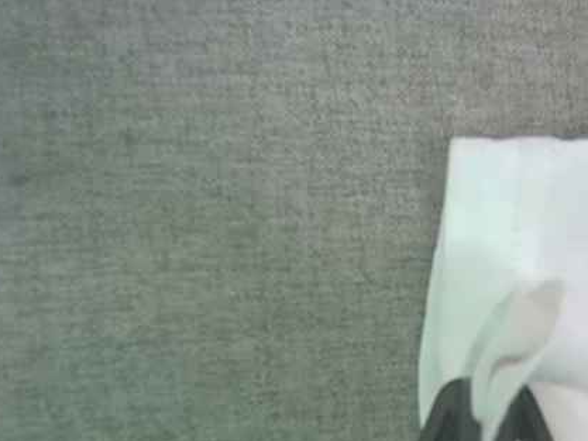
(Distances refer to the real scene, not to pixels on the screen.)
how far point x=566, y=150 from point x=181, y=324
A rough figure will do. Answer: About 0.07 meters
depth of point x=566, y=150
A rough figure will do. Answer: About 0.12 meters
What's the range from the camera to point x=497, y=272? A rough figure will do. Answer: About 0.11 meters
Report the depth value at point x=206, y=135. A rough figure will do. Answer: About 0.12 meters
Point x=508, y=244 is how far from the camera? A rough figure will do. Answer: About 0.11 meters
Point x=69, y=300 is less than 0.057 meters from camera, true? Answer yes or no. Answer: No
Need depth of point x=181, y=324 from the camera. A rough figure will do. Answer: About 0.12 meters
